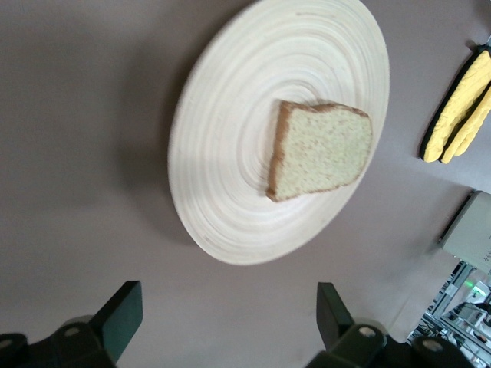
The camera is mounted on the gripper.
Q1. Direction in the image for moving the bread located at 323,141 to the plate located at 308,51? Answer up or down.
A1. up

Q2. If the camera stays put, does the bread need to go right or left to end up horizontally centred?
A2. left

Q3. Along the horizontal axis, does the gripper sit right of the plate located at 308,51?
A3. No

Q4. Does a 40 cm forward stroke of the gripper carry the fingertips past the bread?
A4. Yes

